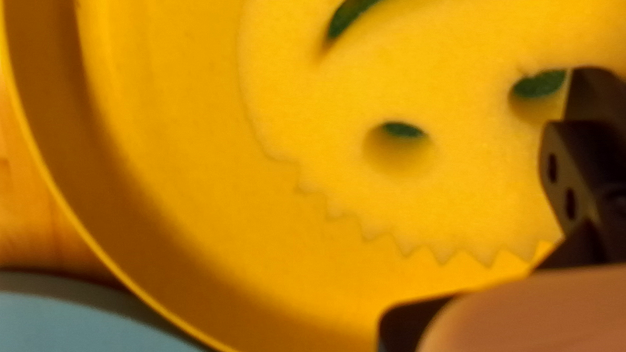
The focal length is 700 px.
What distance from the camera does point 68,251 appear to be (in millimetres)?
260

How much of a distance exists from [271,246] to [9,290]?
0.291ft

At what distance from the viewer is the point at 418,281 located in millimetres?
258

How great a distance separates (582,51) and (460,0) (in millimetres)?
28

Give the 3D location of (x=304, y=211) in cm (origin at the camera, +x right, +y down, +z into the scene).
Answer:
(-0.3, 1.2, 24.4)

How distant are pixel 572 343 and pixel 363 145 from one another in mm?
98

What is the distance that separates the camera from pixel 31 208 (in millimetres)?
250

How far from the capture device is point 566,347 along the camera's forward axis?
0.071 metres

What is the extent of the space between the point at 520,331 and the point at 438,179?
0.094 metres

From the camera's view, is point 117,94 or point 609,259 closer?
point 609,259

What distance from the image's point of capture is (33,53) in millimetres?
199

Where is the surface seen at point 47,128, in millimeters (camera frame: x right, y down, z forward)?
(-78, -14, 209)

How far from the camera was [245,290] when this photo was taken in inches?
10.15

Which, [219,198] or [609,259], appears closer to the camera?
[609,259]

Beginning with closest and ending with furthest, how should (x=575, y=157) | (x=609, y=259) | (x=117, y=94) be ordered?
1. (x=609, y=259)
2. (x=575, y=157)
3. (x=117, y=94)

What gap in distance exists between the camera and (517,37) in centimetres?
14.4

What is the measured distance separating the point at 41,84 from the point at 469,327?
0.166 meters

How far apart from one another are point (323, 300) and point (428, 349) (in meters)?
0.188

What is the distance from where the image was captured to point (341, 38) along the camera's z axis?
153mm

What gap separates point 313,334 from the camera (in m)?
0.262

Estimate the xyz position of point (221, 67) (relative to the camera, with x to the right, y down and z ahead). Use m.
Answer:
(-0.028, -0.034, 0.218)

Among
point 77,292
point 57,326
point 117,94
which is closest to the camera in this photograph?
point 117,94

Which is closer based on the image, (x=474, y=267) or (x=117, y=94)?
(x=117, y=94)
